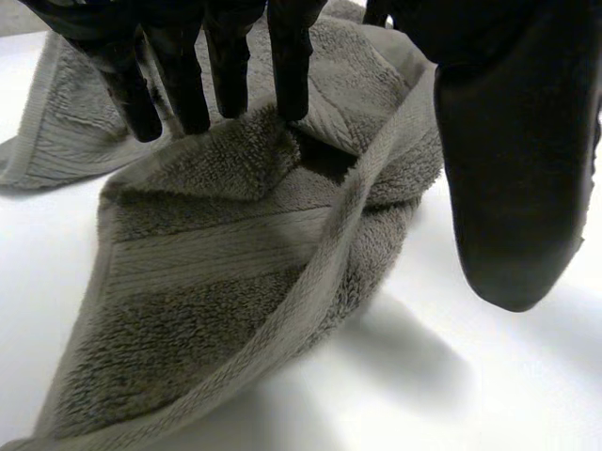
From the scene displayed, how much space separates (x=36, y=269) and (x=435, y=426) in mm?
216

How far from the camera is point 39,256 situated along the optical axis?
0.207m

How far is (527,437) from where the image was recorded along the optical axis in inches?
6.10

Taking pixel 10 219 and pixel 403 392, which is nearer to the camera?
pixel 403 392

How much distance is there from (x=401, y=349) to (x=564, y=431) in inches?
2.95

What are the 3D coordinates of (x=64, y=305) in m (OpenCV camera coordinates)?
(-0.122, 0.040, 0.188)

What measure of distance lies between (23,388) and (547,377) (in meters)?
0.240

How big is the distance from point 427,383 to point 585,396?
0.075 m

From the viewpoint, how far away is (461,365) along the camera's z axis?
0.174 m

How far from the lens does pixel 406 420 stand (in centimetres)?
15.6

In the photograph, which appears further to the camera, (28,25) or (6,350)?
(28,25)

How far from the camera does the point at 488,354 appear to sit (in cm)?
17.8

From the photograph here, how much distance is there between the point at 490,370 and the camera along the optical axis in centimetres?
17.3

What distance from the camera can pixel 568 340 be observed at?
187 mm

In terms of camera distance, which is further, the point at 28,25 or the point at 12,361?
the point at 28,25

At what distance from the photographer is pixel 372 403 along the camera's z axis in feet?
0.522

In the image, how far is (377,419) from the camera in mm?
155

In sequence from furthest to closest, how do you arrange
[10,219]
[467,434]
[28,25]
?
1. [28,25]
2. [10,219]
3. [467,434]

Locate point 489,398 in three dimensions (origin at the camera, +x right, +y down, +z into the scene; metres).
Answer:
(0.084, 0.077, 0.165)

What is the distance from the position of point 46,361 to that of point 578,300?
275mm

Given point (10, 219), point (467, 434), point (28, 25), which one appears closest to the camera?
point (467, 434)

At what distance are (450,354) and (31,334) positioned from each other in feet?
0.664

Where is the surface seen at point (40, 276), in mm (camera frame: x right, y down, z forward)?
(-141, 26, 198)
